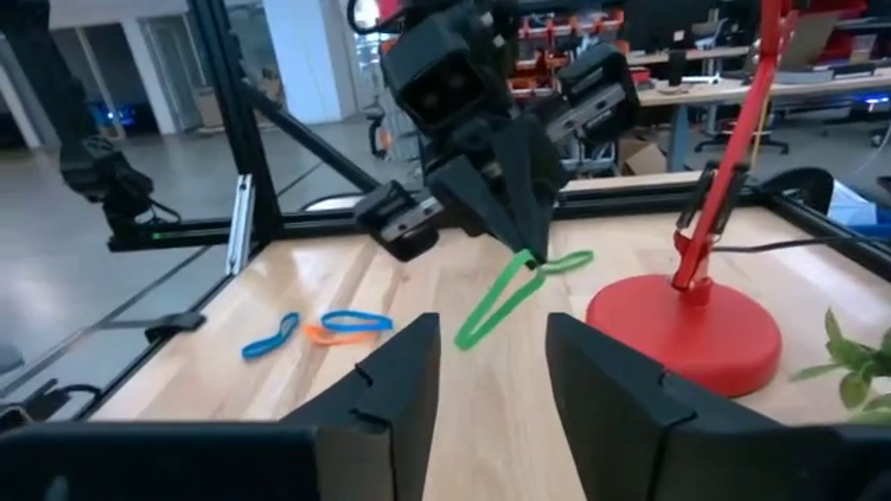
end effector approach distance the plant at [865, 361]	9.8 centimetres
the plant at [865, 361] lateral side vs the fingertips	Right
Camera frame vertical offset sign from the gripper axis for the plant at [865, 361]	Down
